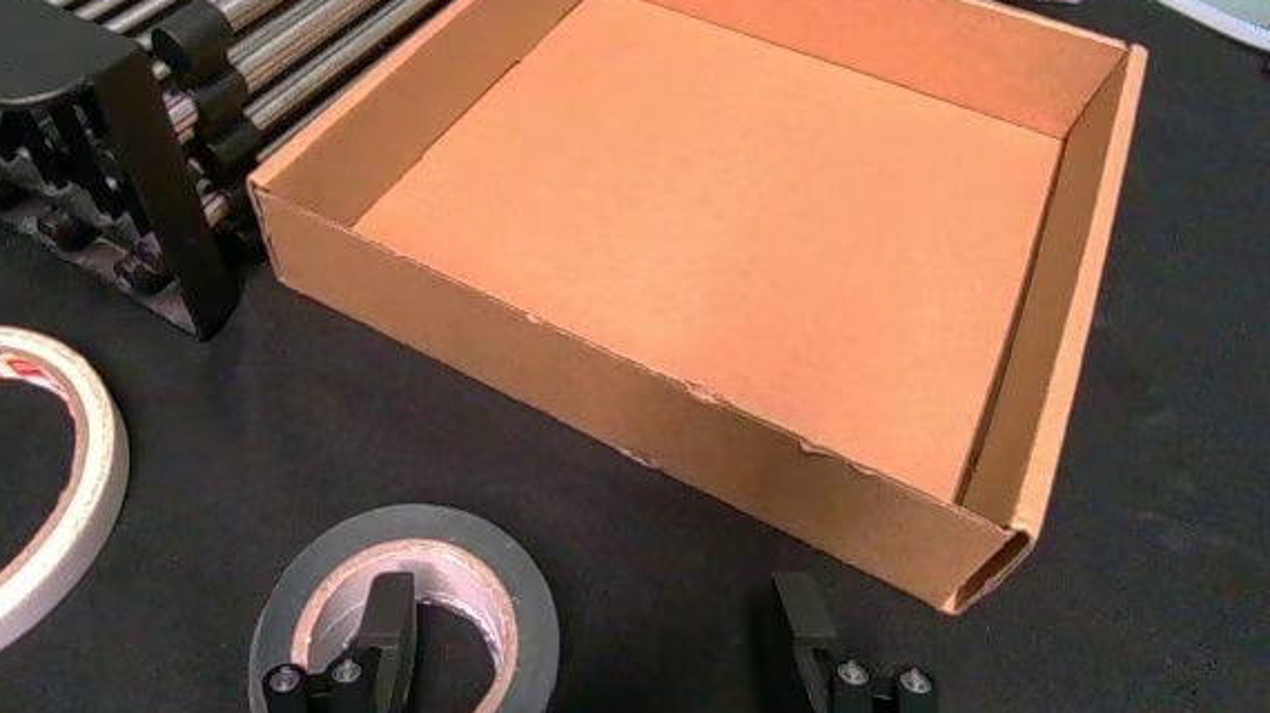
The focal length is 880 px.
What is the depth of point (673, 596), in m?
0.201
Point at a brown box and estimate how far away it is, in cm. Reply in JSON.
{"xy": [513, 324], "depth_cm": 20.8}
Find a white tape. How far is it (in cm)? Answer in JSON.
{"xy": [92, 455], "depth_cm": 20.5}
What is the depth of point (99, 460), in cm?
20.4
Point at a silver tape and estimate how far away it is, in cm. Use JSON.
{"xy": [513, 600], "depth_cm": 17.9}
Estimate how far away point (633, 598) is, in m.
0.201
